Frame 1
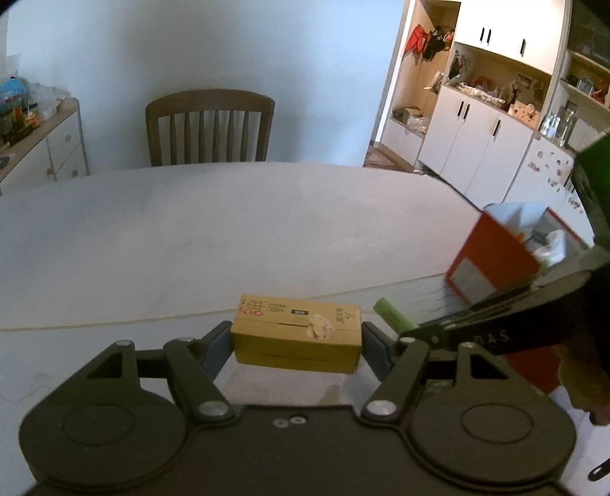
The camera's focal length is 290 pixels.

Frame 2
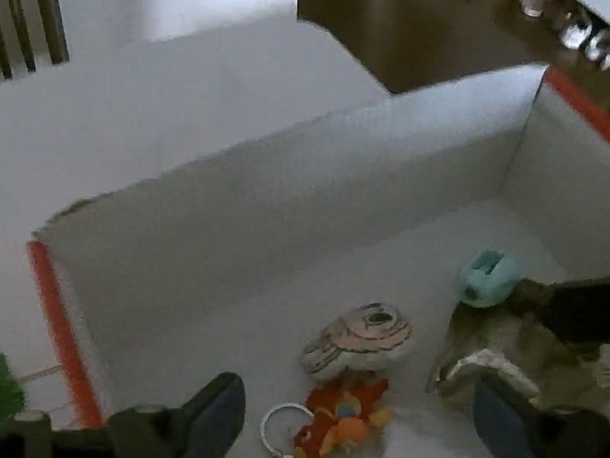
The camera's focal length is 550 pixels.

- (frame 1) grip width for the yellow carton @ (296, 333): 3.3 cm.
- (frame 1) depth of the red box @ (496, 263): 24.9 cm.
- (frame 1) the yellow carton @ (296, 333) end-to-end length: 5.8 cm.
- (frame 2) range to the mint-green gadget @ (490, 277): 27.2 cm.
